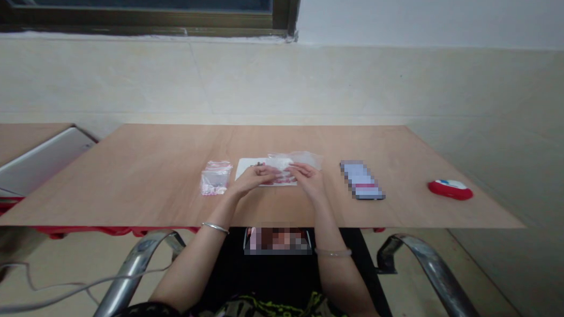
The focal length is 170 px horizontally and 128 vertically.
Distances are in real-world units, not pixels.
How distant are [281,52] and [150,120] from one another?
0.610 m

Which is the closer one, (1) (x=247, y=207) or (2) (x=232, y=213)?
(2) (x=232, y=213)

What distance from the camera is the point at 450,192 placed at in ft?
1.618

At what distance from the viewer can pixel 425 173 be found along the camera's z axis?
55.9cm

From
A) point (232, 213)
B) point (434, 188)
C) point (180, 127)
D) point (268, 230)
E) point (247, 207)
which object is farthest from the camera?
point (180, 127)

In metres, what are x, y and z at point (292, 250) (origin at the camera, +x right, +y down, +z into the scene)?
(0.022, 0.272, 0.409)

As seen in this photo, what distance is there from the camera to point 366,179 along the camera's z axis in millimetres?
501

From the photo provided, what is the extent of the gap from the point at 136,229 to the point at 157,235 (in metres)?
0.863

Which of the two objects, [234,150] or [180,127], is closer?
[234,150]

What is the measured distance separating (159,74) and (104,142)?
400 millimetres

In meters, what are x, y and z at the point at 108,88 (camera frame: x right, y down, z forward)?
(-0.601, -0.323, 0.557)

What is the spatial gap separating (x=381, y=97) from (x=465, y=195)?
46.9 cm

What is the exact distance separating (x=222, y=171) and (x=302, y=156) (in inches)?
9.96

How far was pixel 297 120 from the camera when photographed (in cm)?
73.2

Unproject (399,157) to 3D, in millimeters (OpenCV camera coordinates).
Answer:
(398, -7, 615)

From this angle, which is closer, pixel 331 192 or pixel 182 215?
pixel 182 215

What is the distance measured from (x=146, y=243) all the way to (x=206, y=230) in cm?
13.0

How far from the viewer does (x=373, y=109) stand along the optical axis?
0.693 meters

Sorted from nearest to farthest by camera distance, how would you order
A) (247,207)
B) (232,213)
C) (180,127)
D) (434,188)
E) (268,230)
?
1. (232,213)
2. (268,230)
3. (247,207)
4. (434,188)
5. (180,127)

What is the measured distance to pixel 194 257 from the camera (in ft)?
0.890

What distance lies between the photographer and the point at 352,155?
0.617 m

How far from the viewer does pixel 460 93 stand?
626 millimetres

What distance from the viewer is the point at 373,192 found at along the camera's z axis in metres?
0.478
